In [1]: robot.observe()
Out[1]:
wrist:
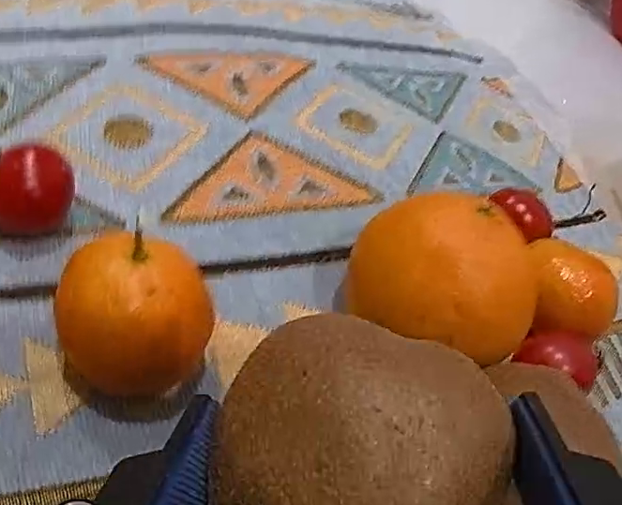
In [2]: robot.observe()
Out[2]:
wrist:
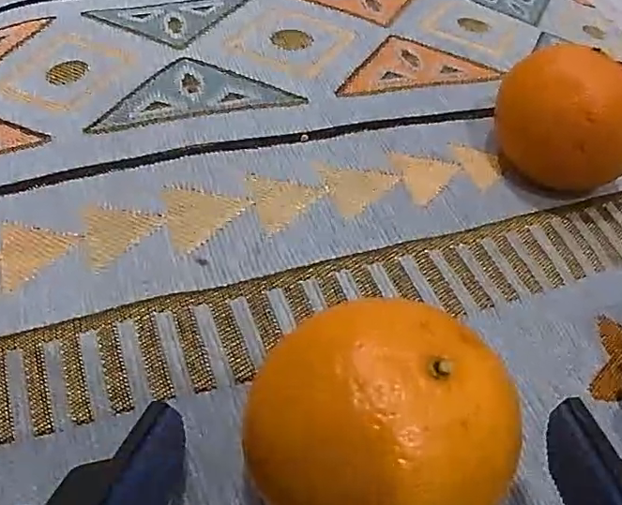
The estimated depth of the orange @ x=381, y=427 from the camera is 89 mm.
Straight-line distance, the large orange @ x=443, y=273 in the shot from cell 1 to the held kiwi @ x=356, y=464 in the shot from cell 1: 75 mm.
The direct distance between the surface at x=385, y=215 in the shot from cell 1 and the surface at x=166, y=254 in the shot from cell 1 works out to 65 mm.
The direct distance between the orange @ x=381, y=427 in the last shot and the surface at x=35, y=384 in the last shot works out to 91 mm.
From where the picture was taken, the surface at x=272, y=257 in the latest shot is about 168 mm away.
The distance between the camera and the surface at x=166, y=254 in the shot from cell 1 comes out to 137 mm.
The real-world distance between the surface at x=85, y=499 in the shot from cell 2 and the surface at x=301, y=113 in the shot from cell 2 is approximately 167 mm.
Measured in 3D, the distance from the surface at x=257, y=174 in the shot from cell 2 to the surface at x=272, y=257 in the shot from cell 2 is 36 mm.
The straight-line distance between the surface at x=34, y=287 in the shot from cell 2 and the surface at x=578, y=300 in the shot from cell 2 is 165 mm.
